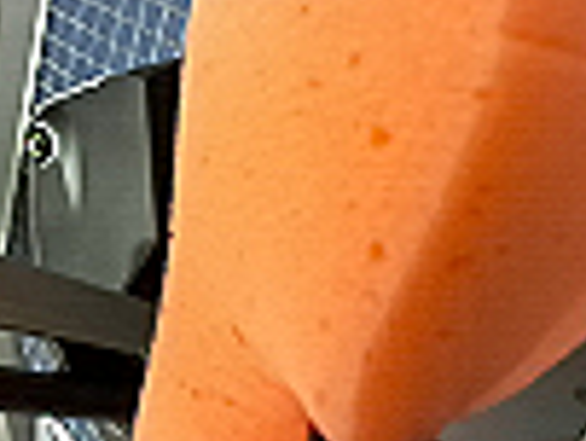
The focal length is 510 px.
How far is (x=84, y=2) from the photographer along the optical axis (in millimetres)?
942

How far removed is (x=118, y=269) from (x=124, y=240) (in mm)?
36

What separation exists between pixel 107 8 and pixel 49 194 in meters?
0.463

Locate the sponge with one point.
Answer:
[432,176]

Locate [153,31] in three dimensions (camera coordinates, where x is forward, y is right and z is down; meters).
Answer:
(0.874, -0.246, -0.334)

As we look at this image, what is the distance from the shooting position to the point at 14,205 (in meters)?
1.181

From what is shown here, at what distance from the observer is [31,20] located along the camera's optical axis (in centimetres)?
99.8

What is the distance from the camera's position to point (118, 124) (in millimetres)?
551

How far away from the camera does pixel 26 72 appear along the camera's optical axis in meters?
1.046

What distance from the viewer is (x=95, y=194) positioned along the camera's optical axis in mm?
585

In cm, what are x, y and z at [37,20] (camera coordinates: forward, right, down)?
(100.9, -53.0, -41.6)

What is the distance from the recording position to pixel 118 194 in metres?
0.563

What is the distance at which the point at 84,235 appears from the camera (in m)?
0.602

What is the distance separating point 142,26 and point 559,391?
32.83 inches

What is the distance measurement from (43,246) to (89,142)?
16.8 cm
